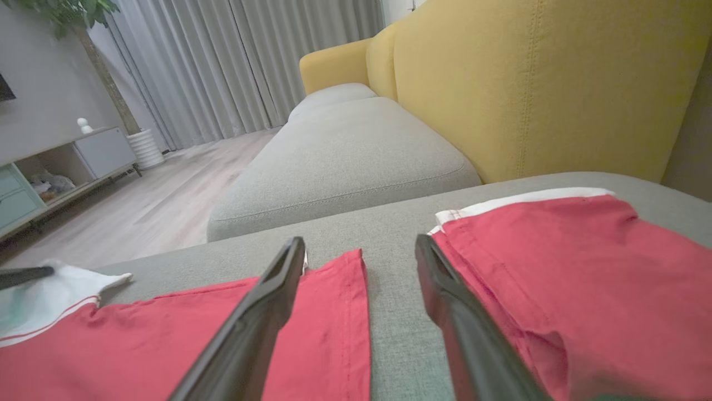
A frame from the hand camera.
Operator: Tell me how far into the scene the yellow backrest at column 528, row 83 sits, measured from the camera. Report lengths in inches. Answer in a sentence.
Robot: The z-distance from the camera to the yellow backrest at column 528, row 83 is 15.8 inches.
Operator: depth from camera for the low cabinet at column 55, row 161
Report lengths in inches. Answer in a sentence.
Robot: The low cabinet at column 55, row 161 sits 78.5 inches from the camera.
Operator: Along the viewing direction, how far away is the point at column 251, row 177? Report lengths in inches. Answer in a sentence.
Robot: From where the picture was taken, the point at column 251, row 177 is about 24.1 inches away.
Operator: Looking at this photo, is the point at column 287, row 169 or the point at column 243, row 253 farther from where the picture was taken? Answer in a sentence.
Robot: Checking the point at column 287, row 169 against the point at column 243, row 253, the farther from the camera turns out to be the point at column 287, row 169.
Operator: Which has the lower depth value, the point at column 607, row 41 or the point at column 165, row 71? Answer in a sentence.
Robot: Of the point at column 607, row 41 and the point at column 165, row 71, the camera is closer to the point at column 607, row 41.
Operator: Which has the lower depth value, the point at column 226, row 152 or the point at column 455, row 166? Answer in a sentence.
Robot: The nearer to the camera, of the point at column 226, row 152 and the point at column 455, row 166, is the point at column 455, row 166.
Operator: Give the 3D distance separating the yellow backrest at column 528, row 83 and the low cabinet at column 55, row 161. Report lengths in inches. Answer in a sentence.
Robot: The 3D distance between the yellow backrest at column 528, row 83 and the low cabinet at column 55, row 161 comes to 119.6 inches.
